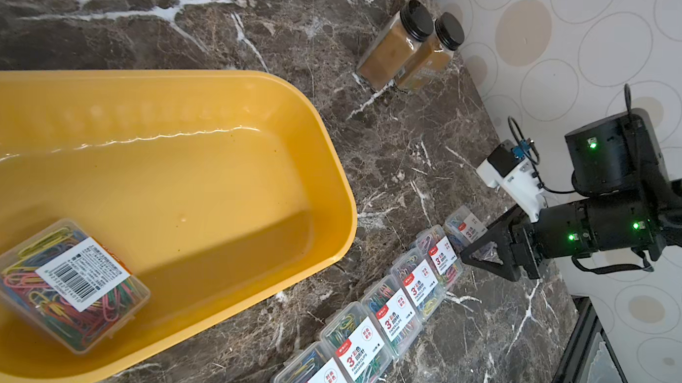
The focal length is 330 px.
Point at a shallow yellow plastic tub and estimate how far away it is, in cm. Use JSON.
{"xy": [191, 164], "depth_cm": 28.1}
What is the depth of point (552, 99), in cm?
63.2
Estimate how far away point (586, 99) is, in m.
0.598
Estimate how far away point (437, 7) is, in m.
0.642
